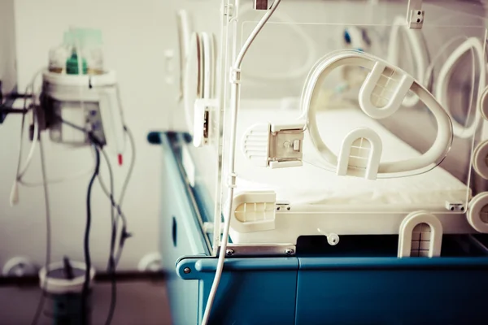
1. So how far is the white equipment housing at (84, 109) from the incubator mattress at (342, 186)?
0.74 m
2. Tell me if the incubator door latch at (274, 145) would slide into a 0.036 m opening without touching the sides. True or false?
false
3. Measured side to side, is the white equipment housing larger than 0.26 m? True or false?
false
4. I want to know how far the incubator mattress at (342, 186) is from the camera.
1.62 m
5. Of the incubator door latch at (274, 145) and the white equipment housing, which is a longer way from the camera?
the white equipment housing
